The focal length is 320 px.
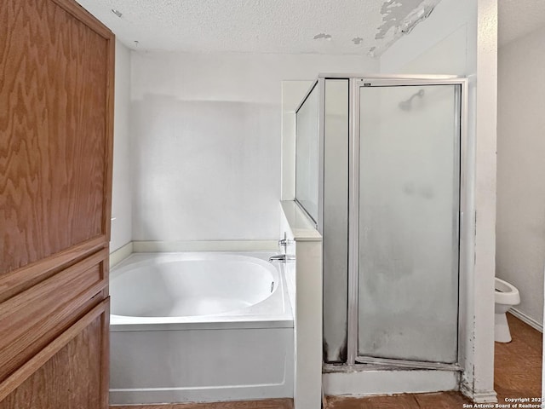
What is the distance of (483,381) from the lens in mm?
1634

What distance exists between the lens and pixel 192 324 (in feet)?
5.32

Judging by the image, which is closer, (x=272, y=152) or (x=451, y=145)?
(x=451, y=145)

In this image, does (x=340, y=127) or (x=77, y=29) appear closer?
(x=77, y=29)

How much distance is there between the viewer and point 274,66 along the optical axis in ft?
9.25

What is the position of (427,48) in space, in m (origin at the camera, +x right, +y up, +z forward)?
(0.99, 1.00, 2.05)

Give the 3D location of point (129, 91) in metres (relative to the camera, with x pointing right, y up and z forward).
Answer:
(-1.23, 0.97, 2.76)

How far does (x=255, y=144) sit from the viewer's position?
287 cm

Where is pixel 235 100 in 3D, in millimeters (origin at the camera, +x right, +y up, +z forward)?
(-326, 911, 2830)

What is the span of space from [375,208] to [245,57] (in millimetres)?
1879

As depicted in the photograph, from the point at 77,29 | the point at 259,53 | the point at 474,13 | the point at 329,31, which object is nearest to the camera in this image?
the point at 77,29

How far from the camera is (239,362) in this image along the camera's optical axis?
165cm

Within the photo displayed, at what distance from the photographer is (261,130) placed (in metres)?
2.86

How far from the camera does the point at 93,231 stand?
3.10 ft

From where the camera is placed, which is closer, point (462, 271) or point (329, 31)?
point (462, 271)

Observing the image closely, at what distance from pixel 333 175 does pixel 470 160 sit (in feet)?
2.29

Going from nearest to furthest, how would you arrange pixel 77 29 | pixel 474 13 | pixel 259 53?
pixel 77 29 < pixel 474 13 < pixel 259 53

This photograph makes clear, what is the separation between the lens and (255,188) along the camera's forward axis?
2898mm

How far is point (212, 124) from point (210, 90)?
0.30 metres

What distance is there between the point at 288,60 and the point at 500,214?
2.32 m

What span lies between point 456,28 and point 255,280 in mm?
2137

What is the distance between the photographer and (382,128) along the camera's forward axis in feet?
5.46

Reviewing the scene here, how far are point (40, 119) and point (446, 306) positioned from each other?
1906 mm
